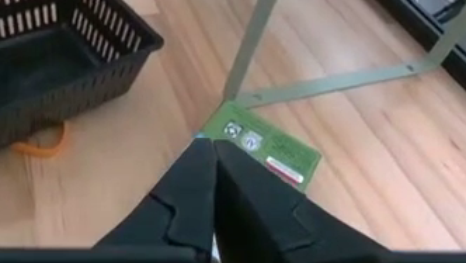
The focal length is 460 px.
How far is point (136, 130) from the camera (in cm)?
31.1
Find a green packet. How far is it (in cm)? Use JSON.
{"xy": [274, 148], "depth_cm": 28.7}
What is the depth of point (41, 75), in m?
0.325
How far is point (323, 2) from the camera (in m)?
0.473
